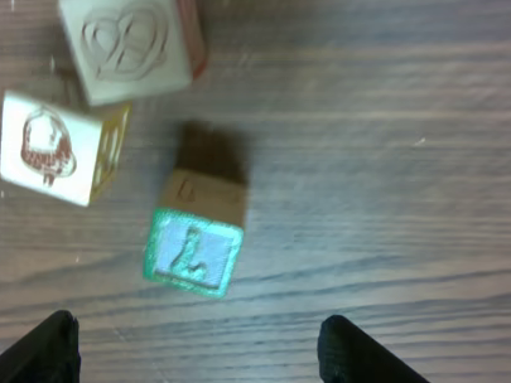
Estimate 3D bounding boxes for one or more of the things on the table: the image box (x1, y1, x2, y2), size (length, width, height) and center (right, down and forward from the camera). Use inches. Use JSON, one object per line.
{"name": "teal wooden block", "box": [144, 170, 246, 297], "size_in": [1.2, 1.1, 1.2], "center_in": [-0.8, 0.5, 5.7]}

